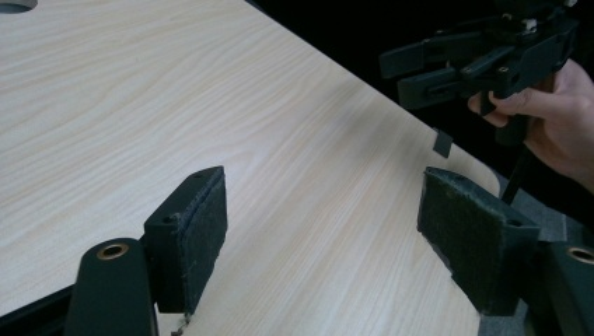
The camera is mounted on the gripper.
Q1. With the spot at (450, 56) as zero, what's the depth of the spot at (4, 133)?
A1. -6.5 cm

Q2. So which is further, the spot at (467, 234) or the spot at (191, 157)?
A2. the spot at (191, 157)

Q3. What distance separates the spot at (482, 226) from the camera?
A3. 7.3 cm

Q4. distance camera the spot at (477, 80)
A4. 22.0 cm

